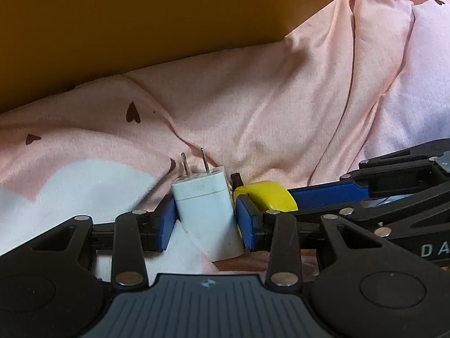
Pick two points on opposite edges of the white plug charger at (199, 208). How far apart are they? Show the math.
Real size ~ 3.1 cm
Edge pixels: (178, 214), (232, 200)
Apparent size = sqrt((232 - 178)**2 + (214 - 200)**2) = 56 px
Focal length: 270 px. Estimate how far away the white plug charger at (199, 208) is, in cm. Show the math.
Depth = focal length * real size / apparent size = 270 * 3.1 / 56 = 14.9 cm
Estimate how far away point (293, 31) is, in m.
0.22
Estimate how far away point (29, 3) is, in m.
0.07
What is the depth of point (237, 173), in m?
0.18
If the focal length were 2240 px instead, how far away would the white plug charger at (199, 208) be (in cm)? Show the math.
Depth = focal length * real size / apparent size = 2240 * 3.1 / 56 = 124.0 cm
